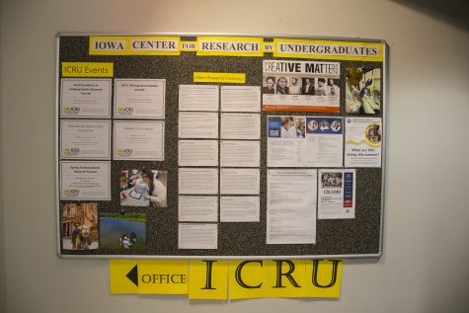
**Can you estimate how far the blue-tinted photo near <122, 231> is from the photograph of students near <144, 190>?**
0.26 m

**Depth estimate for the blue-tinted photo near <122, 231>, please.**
1.42 m

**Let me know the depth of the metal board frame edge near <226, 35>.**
1.42 m

